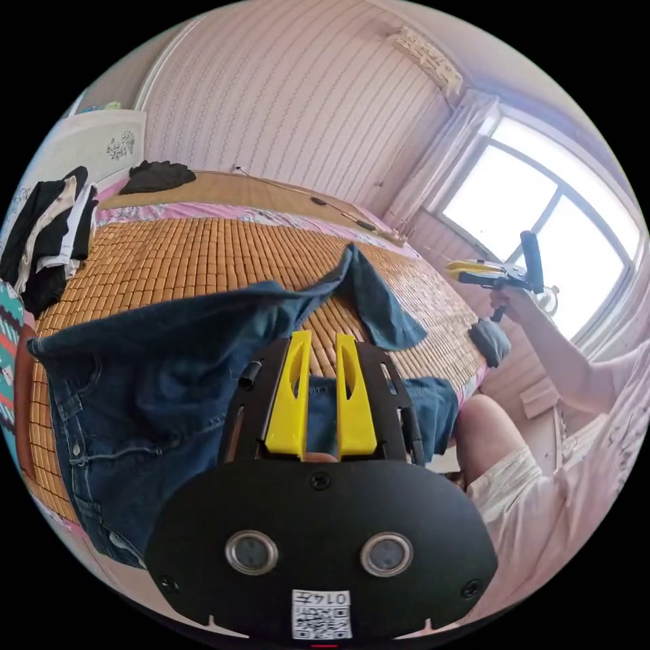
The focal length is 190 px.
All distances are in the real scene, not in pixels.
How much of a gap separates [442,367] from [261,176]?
6.560ft

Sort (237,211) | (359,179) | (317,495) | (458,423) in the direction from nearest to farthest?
(317,495), (458,423), (237,211), (359,179)

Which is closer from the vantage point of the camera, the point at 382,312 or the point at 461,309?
the point at 382,312

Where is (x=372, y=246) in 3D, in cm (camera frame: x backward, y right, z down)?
(-108.5, 26.7, -52.7)

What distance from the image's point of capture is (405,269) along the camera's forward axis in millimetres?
1048

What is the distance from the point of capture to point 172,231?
460mm

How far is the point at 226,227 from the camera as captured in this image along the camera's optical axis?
0.59m

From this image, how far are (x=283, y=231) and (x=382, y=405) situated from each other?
826 mm

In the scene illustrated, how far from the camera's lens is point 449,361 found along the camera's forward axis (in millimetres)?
620

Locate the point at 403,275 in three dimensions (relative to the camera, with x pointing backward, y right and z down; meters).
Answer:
(-0.970, 0.407, -0.307)

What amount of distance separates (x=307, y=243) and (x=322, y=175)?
1461 mm

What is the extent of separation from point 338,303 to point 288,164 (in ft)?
5.68

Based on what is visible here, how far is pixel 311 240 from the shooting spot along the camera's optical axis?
776mm

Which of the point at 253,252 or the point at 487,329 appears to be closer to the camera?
the point at 253,252

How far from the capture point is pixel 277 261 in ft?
1.87

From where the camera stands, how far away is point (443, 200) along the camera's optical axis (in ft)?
5.72

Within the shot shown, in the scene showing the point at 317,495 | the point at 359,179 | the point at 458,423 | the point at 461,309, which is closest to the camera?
the point at 317,495

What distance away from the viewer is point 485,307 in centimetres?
155.3

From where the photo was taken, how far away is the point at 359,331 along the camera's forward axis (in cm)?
50.8

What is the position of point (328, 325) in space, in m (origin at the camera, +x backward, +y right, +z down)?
(-0.473, -0.001, -0.017)

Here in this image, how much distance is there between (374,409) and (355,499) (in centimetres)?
3.8

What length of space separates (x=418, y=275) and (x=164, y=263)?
1246 millimetres

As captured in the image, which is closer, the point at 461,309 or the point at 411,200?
the point at 461,309
